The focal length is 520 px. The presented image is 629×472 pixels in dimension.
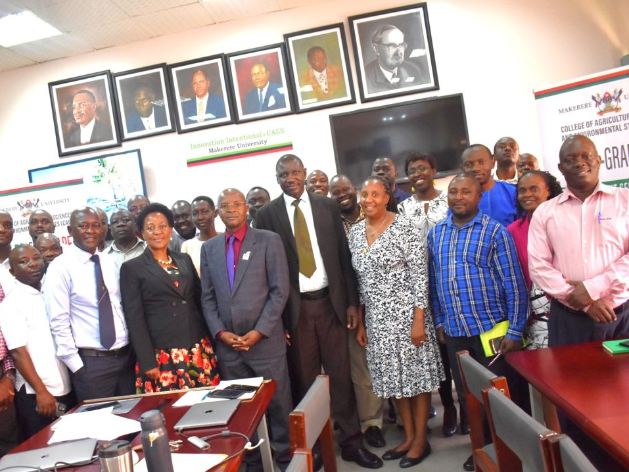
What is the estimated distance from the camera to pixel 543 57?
551 cm

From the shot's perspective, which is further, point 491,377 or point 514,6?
point 514,6

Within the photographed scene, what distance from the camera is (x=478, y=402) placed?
73.2 inches

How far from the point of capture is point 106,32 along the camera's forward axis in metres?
5.61

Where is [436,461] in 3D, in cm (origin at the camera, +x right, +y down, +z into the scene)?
(70, 129, 295)

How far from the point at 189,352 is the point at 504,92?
4463 mm

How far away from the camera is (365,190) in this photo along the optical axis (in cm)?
304

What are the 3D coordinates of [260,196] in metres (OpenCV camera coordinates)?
(-0.49, -0.36, 4.67)

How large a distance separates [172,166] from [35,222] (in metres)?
1.98

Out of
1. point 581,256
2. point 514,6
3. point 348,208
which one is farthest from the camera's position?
point 514,6

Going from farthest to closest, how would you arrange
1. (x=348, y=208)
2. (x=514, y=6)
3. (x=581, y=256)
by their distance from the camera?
1. (x=514, y=6)
2. (x=348, y=208)
3. (x=581, y=256)

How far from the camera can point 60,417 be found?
210 cm

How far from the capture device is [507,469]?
5.09ft

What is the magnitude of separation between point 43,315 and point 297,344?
1410mm

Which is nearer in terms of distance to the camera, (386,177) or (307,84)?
(386,177)

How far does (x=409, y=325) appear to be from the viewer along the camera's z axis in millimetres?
2921

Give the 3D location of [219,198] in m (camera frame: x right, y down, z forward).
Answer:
(-0.56, -0.22, 3.03)

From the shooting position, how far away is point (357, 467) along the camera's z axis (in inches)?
118

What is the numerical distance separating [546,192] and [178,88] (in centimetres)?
431

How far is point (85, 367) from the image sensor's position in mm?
2744

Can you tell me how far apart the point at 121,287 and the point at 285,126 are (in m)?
3.38

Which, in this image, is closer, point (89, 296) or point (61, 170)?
point (89, 296)

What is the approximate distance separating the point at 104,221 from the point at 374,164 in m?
2.11
